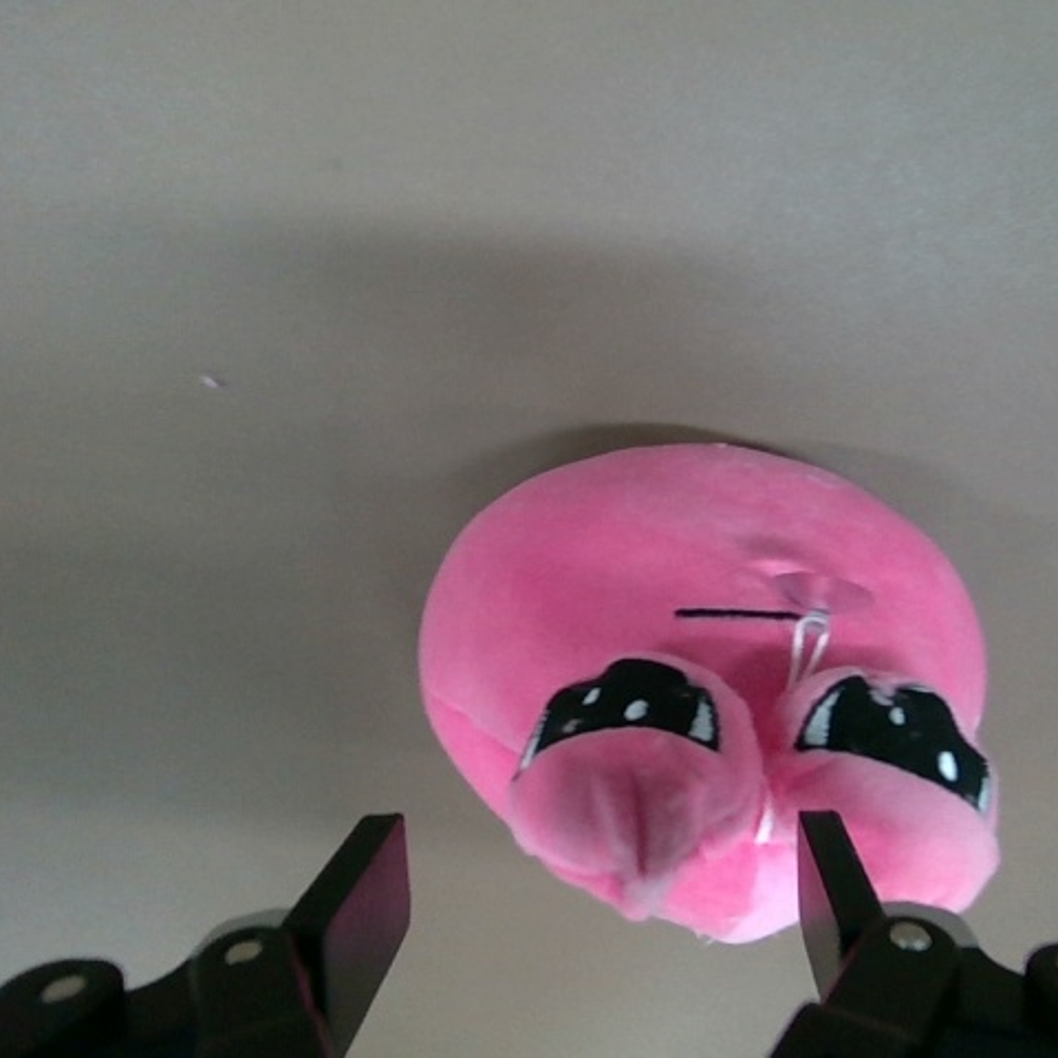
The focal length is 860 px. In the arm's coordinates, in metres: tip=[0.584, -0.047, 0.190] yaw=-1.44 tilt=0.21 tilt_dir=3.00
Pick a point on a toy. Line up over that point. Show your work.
Toy: pixel (688, 644)
Spot straight below the gripper: (607, 808)
Error right in the image ≈ 0.015 m
Error up in the image ≈ 0.010 m
Image right, in the arm's axes = (cos(yaw), sin(yaw)) = (cos(-1.44), sin(-1.44)) = (0.130, -0.991)
Image up, in the arm's axes = (-sin(yaw), cos(yaw)) = (0.991, 0.130)
Move = error right × image right + error up × image up = 0.015 × (0.130, -0.991) + 0.010 × (0.991, 0.130) = (0.012, -0.014) m
New position = tip + move = (0.584, -0.047) + (0.012, -0.014) = (0.596, -0.061) m
Distance to move = √(0.012² + (-0.014)²) = 0.018 m
Lined up before the move (within 0.02 m)? 0.018 < 0.02, so yes
